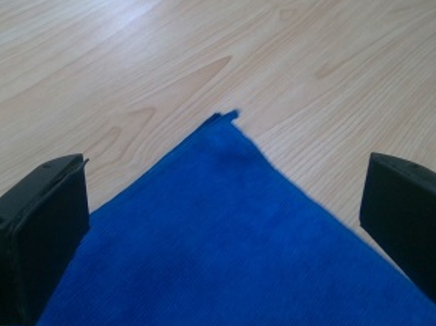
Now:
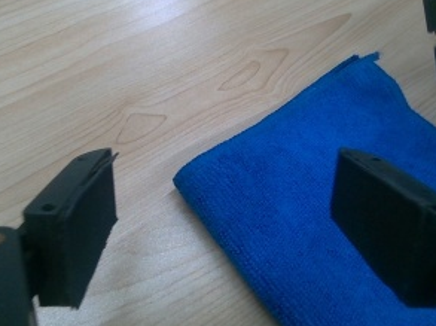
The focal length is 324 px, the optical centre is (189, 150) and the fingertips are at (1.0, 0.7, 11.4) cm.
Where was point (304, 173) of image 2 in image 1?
[142, 265]
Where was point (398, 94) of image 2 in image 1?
[257, 155]
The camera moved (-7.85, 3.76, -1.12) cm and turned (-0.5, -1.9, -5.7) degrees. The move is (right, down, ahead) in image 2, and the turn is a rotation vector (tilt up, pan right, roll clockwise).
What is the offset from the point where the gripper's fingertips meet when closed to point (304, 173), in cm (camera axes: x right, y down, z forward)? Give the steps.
Same point in image 1: (142, 265)
Lens distortion: small
With the camera's turn undone = (142, 265) rotated by (0.5, 1.9, 5.7) degrees = (142, 257)
Disparity in x = 142 − 304 = -162 px
Pixels from centre = 142 − 189 = -47 px
Depth = (focal length × move right − pixels from centre × move ahead) ÷ disparity = (324 × (-7.85) − (-47) × (-1.12)) ÷ (-162) = (-2543.4 − 52.64) ÷ (-162) = -2596.04 ÷ (-162) = 16.0 cm
Right of the camera = (x − centre x) × depth ÷ focal length = (304 − 189) × 16.0 ÷ 324 = 5.7 cm
Down from the camera = (y − centre y) × depth ÷ focal length = (173 − 150) × 16.0 ÷ 324 = 1.1 cm
Offset = (right, down, depth) − fingertips = (5.7, 1.1, 16.0) − (1.0, 0.7, 11.4) = (4.7, 0.4, 4.6) cm
Between the fingers? no
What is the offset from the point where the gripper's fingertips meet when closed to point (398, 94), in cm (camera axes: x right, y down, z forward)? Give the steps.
Same point in image 1: (257, 155)
Lens distortion: small
With the camera's turn undone = (257, 155) rotated by (0.5, 1.9, 5.7) degrees = (268, 160)
Disparity in x = 268 − 398 = -130 px
Pixels from centre = 268 − 189 = 79 px
Depth = (focal length × move right − pixels from centre × move ahead) ÷ disparity = (324 × (-7.85) − 79 × (-1.12)) ÷ (-130) = (-2543.4 − (-88.48)) ÷ (-130) = -2454.92 ÷ (-130) = 18.9 cm
Right of the camera = (x − centre x) × depth ÷ focal length = (398 − 189) × 18.9 ÷ 324 = 12.2 cm
Down from the camera = (y − centre y) × depth ÷ focal length = (94 − 150) × 18.9 ÷ 324 = -3.3 cm
Offset = (right, down, depth) − fingertips = (12.2, -3.3, 18.9) − (1.0, 0.7, 11.4) = (11.2, -4.0, 7.5) cm
Between the fingers? no
